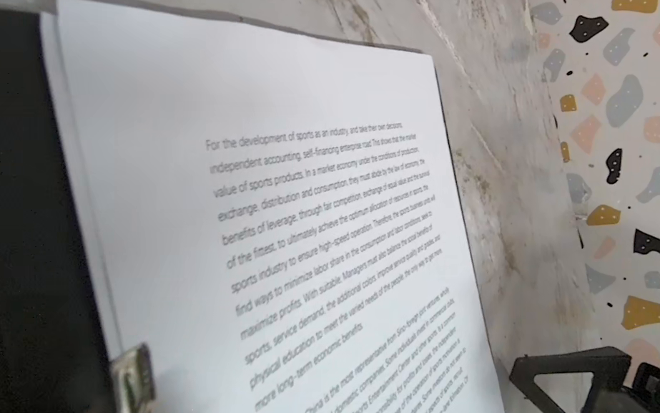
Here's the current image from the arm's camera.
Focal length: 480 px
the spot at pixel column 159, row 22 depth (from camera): 12.9 cm
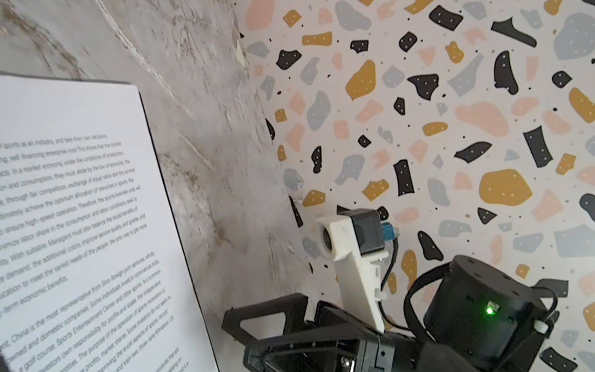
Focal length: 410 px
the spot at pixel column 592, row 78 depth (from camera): 64.9 cm
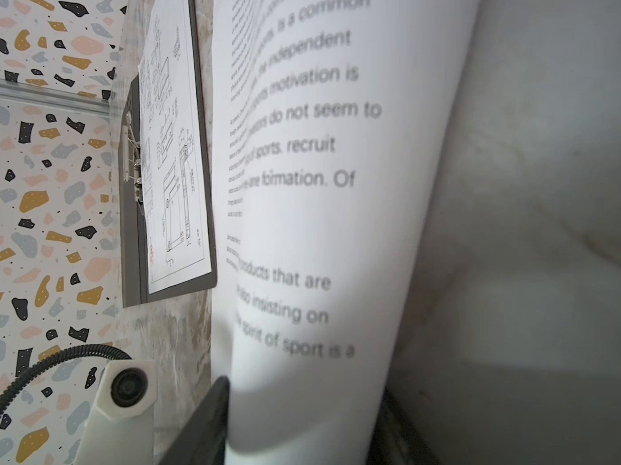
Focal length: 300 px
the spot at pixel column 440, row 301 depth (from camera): 8.0 cm
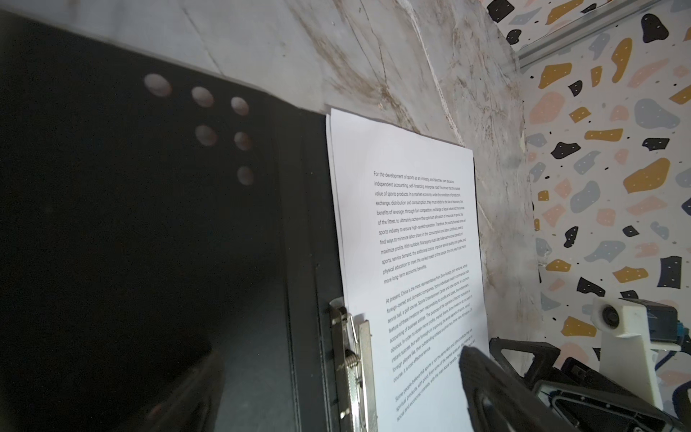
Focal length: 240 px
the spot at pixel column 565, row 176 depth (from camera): 50.0 cm
